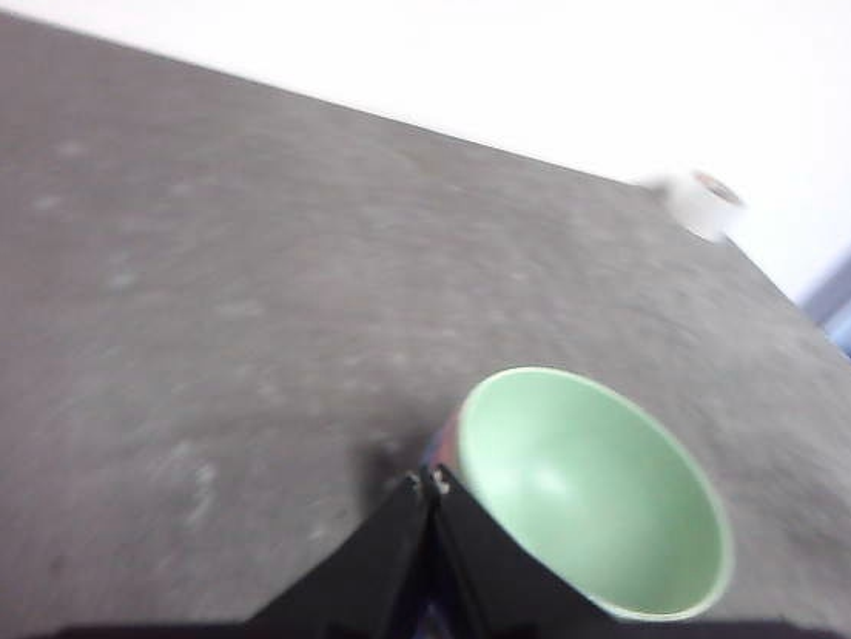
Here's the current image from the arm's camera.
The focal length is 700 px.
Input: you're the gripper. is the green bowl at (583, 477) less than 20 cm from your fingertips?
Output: No
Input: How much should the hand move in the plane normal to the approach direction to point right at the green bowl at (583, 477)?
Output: 9.5 cm to the right, 15.6 cm down
